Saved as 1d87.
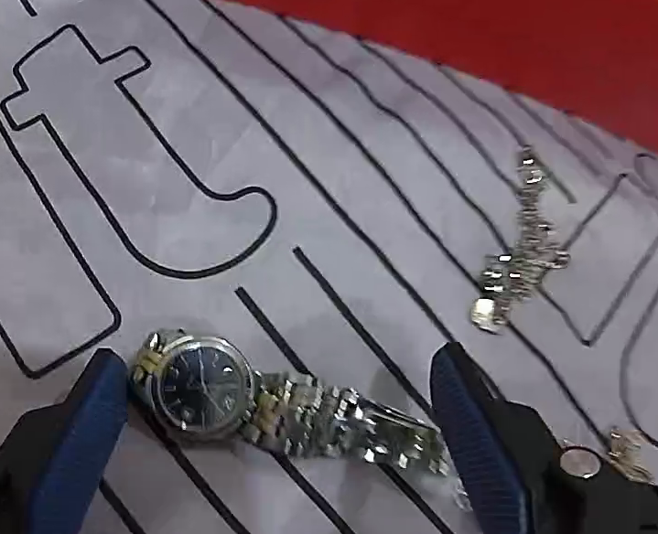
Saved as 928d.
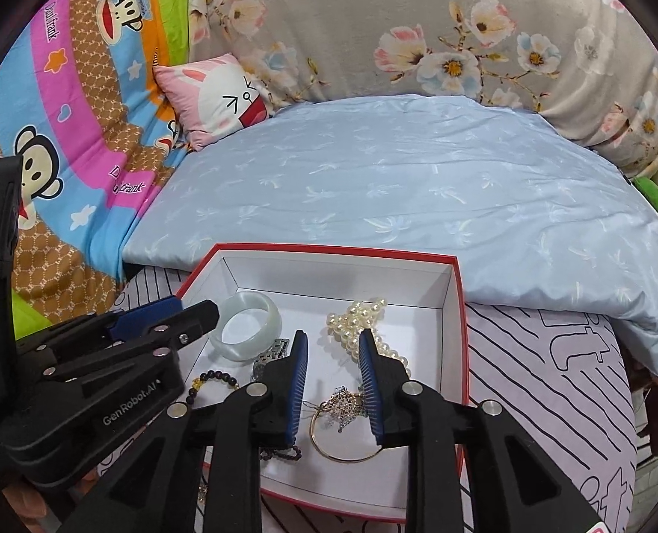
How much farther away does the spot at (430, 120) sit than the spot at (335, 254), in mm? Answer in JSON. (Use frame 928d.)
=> {"value_mm": 386}
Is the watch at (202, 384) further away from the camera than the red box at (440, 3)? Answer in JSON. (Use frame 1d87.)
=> {"value": false}
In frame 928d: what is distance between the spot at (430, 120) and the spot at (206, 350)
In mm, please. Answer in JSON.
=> {"value_mm": 732}
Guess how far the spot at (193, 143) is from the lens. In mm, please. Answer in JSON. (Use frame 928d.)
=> {"value_mm": 677}
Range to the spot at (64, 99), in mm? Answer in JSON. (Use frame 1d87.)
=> {"value_mm": 145}
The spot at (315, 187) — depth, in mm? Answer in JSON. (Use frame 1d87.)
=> {"value_mm": 158}
